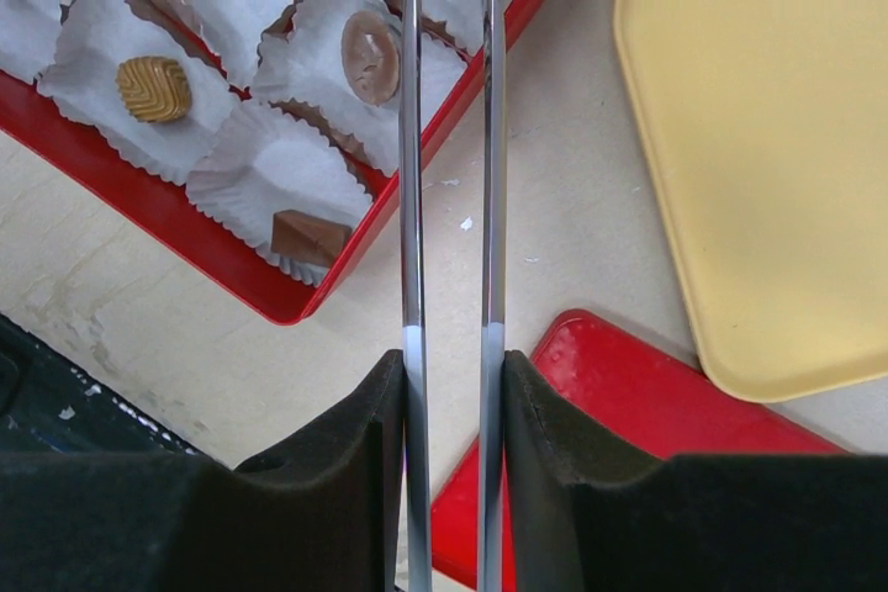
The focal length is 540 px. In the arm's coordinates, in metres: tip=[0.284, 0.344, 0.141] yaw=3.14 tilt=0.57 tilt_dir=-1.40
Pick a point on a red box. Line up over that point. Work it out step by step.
Red box: at (6, 101)
Where the gripper would land: (484, 260)
Offset right in the image ≈ -0.202 m
Offset up in the image ≈ 0.071 m
Image right, in the arm's axes = (cos(yaw), sin(yaw)) = (cos(3.14), sin(3.14)) = (-1.000, 0.002)
Image up, in the arm's axes = (-sin(yaw), cos(yaw)) = (-0.002, -1.000)
Move = offset right × image right + offset up × image up = -0.202 × (-1.000, 0.002) + 0.071 × (-0.002, -1.000) = (0.202, -0.071) m
Target = tip + move = (0.284, 0.344) + (0.202, -0.071) = (0.486, 0.273) m
Distance to move = √(0.202² + (-0.071)²) = 0.214 m
Already lined up (within 0.02 m)? 0.214 ≥ 0.02, so no
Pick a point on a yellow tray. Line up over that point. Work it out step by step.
Yellow tray: at (805, 98)
Where the gripper would land: (484, 260)
Offset right in the image ≈ 0.135 m
Offset up in the image ≈ 0.071 m
Image right, in the arm's axes = (cos(yaw), sin(yaw)) = (cos(3.14), sin(3.14)) = (-1.000, 0.002)
Image up, in the arm's axes = (-sin(yaw), cos(yaw)) = (-0.002, -1.000)
Move = offset right × image right + offset up × image up = 0.135 × (-1.000, 0.002) + 0.071 × (-0.002, -1.000) = (-0.135, -0.071) m
Target = tip + move = (0.284, 0.344) + (-0.135, -0.071) = (0.149, 0.273) m
Distance to move = √((-0.135)² + (-0.071)²) = 0.153 m
Already lined up (within 0.02 m)? 0.153 ≥ 0.02, so no
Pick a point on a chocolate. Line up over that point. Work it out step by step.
Chocolate: at (307, 239)
Where the gripper would land: (484, 260)
Offset right in the image ≈ -0.086 m
Offset up in the image ≈ 0.008 m
Image right, in the arm's axes = (cos(yaw), sin(yaw)) = (cos(3.14), sin(3.14)) = (-1.000, 0.002)
Image up, in the arm's axes = (-sin(yaw), cos(yaw)) = (-0.002, -1.000)
Move = offset right × image right + offset up × image up = -0.086 × (-1.000, 0.002) + 0.008 × (-0.002, -1.000) = (0.086, -0.008) m
Target = tip + move = (0.284, 0.344) + (0.086, -0.008) = (0.370, 0.336) m
Distance to move = √(0.086² + (-0.008)²) = 0.086 m
Already lined up (within 0.02 m)? 0.086 ≥ 0.02, so no
